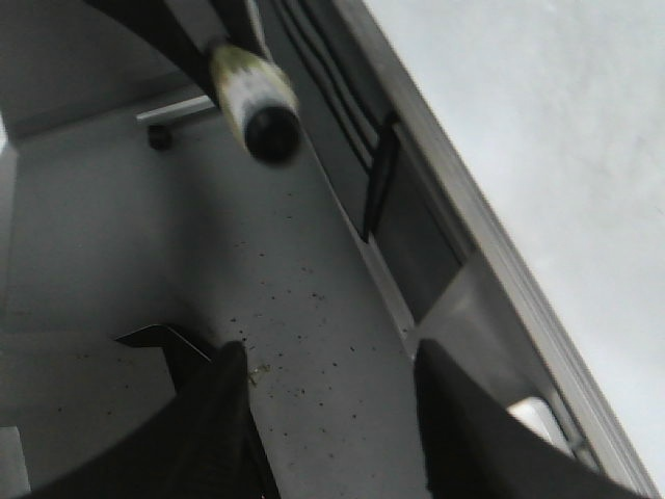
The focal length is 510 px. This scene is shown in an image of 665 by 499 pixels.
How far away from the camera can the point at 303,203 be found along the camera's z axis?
120.1 centimetres

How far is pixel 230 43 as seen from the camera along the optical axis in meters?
0.187

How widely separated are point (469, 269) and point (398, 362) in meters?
0.675

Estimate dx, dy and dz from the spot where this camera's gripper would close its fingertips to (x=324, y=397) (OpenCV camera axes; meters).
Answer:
(-0.024, 0.286, 0.901)

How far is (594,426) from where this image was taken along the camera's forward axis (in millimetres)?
255

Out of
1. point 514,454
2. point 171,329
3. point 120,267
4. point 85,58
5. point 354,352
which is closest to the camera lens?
point 514,454

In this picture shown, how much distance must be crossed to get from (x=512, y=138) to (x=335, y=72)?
302 millimetres

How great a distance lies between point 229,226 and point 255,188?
113mm

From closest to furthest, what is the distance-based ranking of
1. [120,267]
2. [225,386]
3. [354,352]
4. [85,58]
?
[225,386] < [354,352] < [120,267] < [85,58]

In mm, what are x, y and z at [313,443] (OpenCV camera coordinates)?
(-45, 394, 984)

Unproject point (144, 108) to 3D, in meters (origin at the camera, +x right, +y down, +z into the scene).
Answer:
(-0.488, -0.331, 1.303)

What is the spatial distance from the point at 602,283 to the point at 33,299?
1.145 m

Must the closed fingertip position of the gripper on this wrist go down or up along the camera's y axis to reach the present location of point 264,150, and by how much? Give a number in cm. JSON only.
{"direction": "up", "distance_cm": 5.7}

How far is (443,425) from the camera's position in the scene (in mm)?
88

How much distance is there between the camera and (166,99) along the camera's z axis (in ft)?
4.321

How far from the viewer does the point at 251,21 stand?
18.8 cm

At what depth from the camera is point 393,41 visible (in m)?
0.338

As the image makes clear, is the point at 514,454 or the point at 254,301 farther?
the point at 254,301

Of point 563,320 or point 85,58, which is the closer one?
point 563,320

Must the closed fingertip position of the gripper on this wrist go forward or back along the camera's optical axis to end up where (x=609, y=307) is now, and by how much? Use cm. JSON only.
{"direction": "forward", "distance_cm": 13.4}

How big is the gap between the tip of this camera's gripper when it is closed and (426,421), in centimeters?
2.4

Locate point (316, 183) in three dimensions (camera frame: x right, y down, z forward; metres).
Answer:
(-0.049, -0.133, 1.222)

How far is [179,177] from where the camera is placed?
1.228 metres

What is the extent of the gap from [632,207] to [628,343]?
65mm

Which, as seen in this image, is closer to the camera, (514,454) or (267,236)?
(514,454)

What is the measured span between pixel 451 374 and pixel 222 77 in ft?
0.398

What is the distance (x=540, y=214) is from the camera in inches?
10.80
